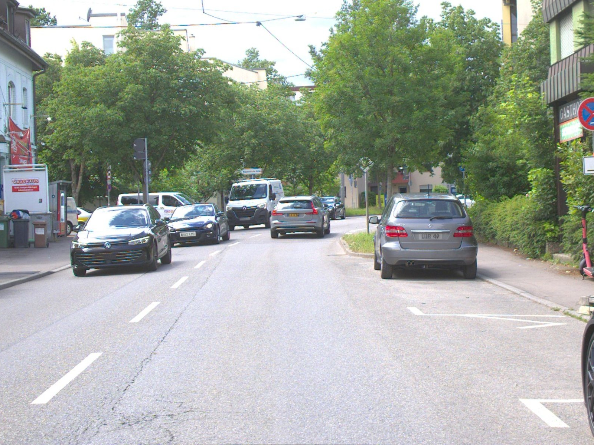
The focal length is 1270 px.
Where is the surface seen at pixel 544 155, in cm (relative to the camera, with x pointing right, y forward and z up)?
(534, 2752, 144)

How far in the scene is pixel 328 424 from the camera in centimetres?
837

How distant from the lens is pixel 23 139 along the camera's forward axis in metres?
49.4

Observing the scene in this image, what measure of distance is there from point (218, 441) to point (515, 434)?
186 cm

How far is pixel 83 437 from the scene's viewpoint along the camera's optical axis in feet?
26.1

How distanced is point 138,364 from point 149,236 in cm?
1658

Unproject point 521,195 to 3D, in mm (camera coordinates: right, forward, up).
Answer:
(6019, 34156, 725)

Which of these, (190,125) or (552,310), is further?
(190,125)

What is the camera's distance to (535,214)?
27796mm

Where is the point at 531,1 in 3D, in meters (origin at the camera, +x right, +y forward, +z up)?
(10.21, 55.41, 9.54)

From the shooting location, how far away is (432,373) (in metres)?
10.6

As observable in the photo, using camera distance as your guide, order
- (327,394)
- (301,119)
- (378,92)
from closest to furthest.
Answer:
1. (327,394)
2. (378,92)
3. (301,119)

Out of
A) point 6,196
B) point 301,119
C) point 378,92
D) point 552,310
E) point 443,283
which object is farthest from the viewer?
point 301,119

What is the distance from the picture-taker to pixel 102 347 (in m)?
12.7

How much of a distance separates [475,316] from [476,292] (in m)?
4.19

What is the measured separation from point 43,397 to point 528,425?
142 inches

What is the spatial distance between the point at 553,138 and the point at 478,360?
16371 mm

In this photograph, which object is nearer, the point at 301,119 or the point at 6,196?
the point at 6,196

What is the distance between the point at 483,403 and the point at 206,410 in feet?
6.47

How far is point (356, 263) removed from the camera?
27.7m

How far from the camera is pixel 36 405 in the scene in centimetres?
914

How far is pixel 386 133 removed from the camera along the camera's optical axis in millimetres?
34601

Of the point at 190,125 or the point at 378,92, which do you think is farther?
the point at 190,125
